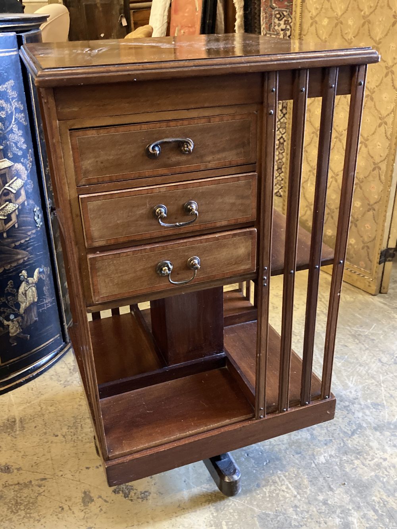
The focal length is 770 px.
[INFO] real length of the polished wooden top: 51.2 cm.
[INFO] length of the middle drawer at 167,208: 26.0 cm.
[INFO] the wooden drawer at 135,141 overall length: 26.8 cm.
